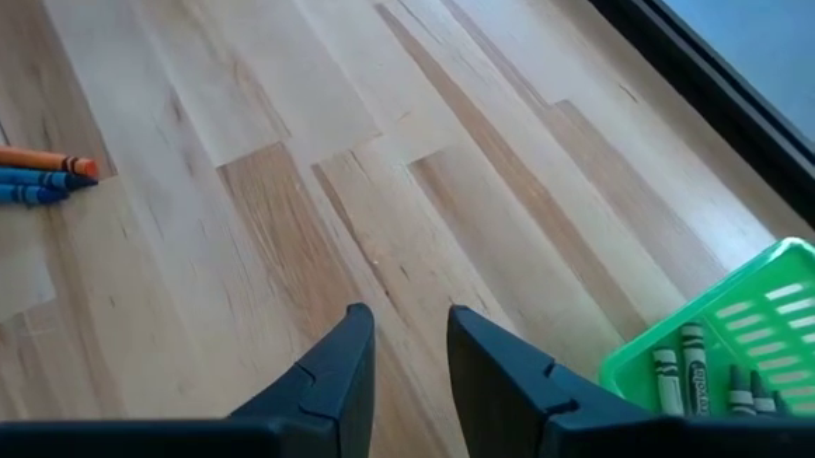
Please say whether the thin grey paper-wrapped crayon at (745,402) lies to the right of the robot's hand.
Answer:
yes
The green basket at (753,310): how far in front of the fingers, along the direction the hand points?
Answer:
3.4in
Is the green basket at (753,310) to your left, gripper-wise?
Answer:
no
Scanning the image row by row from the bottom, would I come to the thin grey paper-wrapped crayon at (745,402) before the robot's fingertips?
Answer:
yes
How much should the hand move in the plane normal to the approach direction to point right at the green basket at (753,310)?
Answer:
right 6.4in and down 1.7in
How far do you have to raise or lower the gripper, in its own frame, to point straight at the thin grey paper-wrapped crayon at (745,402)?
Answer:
down 3.3in
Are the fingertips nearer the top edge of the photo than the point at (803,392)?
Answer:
yes
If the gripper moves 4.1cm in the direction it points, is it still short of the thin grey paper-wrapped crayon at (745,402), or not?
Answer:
yes
